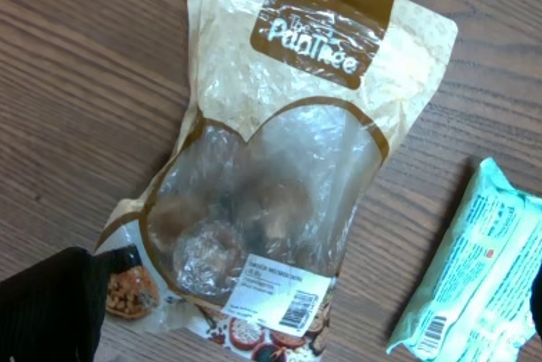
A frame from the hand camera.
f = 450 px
Lateral offset, tool tip to the brown snack bag at <320, 53> in mm?
Answer:
right 4
how far till the fingertips are even with the brown snack bag at <320, 53>
[mm]
Answer:
171
